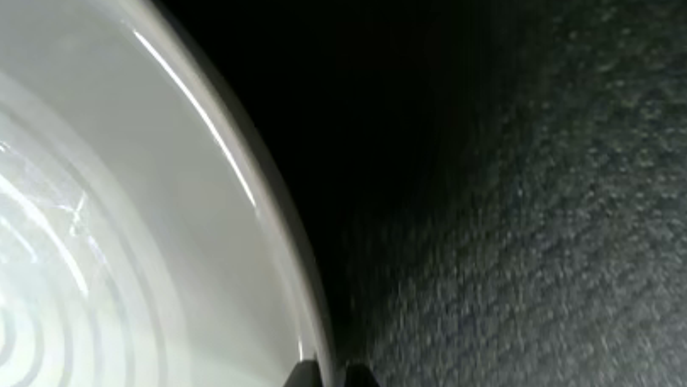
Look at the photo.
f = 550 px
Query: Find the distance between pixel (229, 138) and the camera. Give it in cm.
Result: about 9.1 centimeters
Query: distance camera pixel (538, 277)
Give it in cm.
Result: about 8.7 centimeters
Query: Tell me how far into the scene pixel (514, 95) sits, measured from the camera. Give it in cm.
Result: about 7.9 centimeters
